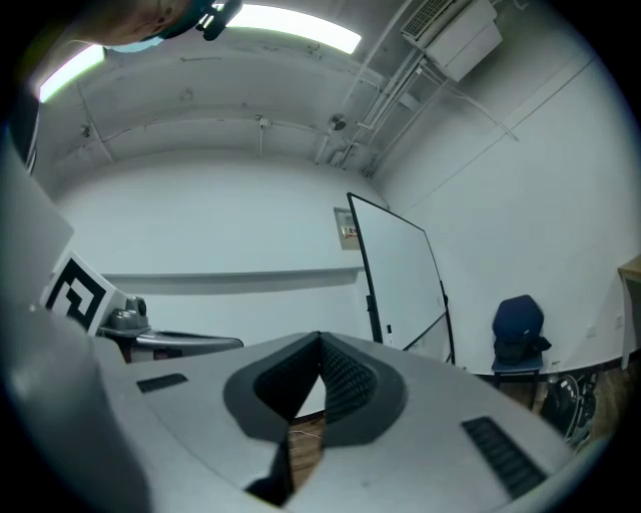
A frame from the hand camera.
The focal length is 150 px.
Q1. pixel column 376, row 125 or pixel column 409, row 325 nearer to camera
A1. pixel column 409, row 325

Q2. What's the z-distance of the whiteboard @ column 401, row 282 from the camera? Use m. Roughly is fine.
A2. 0.8

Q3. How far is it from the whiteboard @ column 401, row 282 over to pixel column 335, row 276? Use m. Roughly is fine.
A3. 0.9

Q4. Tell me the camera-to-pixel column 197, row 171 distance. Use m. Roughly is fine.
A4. 1.3

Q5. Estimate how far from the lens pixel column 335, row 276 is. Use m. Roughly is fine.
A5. 1.6

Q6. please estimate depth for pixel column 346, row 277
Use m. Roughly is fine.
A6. 1.7

